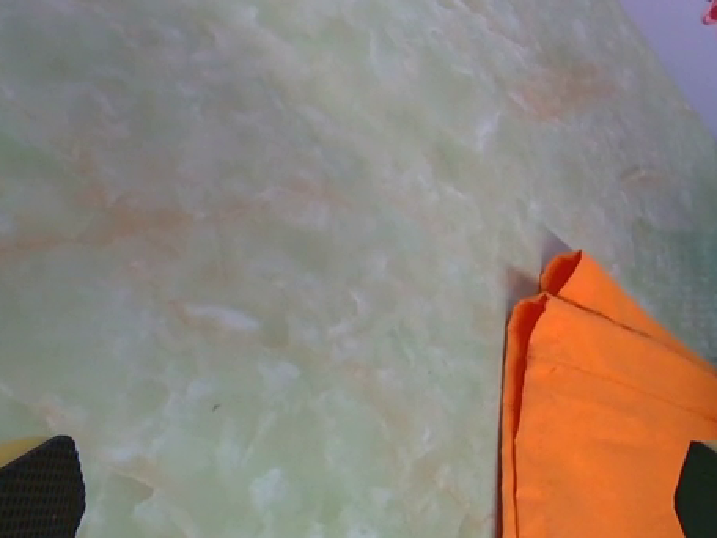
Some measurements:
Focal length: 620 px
[INFO] depth excess of the surface at [415, 419] over the surface at [169, 508] (centimetres): 7.6
[INFO] less depth (the surface at [706, 332] vs the surface at [252, 230]): surface at [252, 230]
[INFO] the surface at [422, 288] z distance from camera (centimetres): 29.6
[INFO] 3D distance between the surface at [384, 156] and the surface at [415, 419] (centimetres): 12.3
[INFO] spatial distance the surface at [706, 332] to the surface at [169, 508] (centimetres): 46.4
